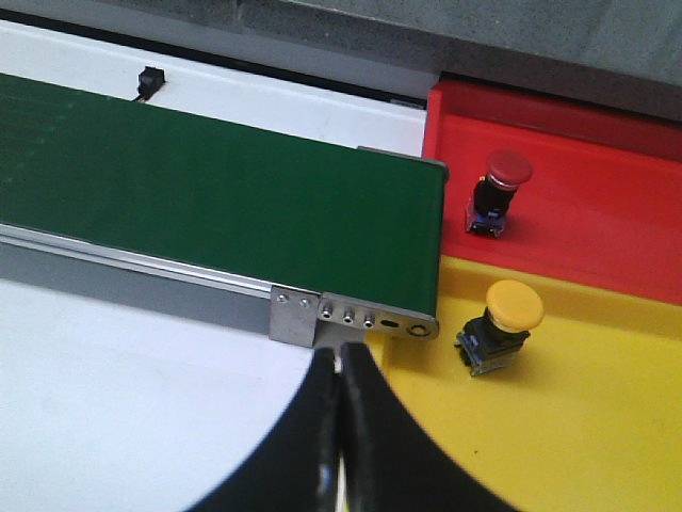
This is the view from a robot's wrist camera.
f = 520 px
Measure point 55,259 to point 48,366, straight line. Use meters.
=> 0.088 meters.
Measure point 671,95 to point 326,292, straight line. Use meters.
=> 0.418 meters.
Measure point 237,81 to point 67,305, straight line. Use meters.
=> 0.316 meters.
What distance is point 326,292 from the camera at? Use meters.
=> 0.344 meters.
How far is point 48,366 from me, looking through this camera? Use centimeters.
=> 36.3 centimeters.
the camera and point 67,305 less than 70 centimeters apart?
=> Yes.
